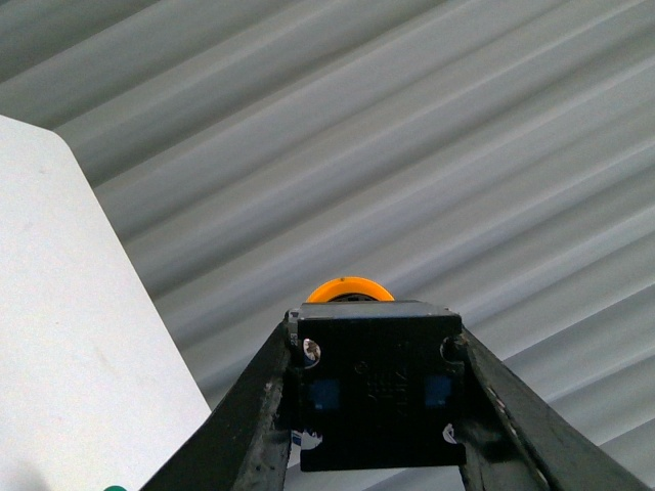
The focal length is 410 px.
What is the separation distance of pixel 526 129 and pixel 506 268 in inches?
11.87

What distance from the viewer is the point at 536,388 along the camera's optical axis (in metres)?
0.909

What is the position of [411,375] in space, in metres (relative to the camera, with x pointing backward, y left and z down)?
(-0.081, -0.017, 0.025)

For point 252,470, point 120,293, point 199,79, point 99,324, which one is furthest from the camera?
point 199,79

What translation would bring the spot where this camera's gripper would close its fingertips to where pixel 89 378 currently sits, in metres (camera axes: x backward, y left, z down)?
(-0.340, 0.268, 0.118)

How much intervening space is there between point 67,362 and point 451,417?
463 mm

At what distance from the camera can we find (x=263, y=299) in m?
0.865

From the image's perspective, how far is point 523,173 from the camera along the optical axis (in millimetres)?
874

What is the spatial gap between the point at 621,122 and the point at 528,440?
105.7 cm

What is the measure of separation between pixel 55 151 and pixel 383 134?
0.641m

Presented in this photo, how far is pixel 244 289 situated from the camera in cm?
85.9

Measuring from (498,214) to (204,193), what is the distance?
24.64 inches

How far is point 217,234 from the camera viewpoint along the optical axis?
0.850 meters

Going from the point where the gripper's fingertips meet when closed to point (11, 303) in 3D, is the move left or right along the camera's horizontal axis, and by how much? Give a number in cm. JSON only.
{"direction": "left", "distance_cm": 32.0}

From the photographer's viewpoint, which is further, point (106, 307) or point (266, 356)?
point (106, 307)

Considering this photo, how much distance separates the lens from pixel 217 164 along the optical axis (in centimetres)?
84.0

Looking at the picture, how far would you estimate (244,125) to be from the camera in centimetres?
83.4

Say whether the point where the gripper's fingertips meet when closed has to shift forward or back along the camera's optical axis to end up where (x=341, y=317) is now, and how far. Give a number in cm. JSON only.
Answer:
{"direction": "back", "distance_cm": 2.0}

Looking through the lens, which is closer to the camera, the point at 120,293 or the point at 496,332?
the point at 120,293

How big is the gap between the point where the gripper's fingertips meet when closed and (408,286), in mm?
797

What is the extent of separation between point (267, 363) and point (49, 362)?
0.428 metres

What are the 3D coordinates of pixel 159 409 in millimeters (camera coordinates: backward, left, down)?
(-551, 228, 215)

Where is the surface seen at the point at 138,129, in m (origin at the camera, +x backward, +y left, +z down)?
(-0.822, 0.382, -0.248)

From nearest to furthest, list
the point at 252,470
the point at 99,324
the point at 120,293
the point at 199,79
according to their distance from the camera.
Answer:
1. the point at 252,470
2. the point at 99,324
3. the point at 120,293
4. the point at 199,79

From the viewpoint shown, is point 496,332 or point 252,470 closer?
point 252,470

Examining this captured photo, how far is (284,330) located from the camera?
88 millimetres

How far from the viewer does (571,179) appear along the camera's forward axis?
879mm
